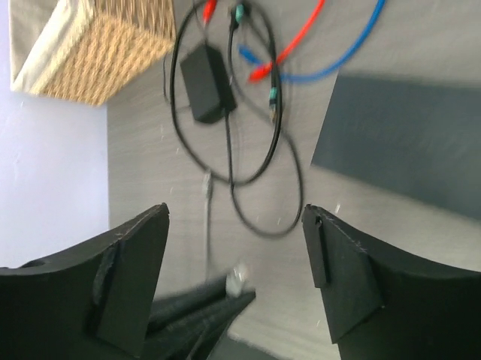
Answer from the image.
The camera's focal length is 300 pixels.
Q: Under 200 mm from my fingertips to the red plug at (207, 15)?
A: No
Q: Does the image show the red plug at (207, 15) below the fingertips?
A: No
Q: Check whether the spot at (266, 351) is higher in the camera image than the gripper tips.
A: No
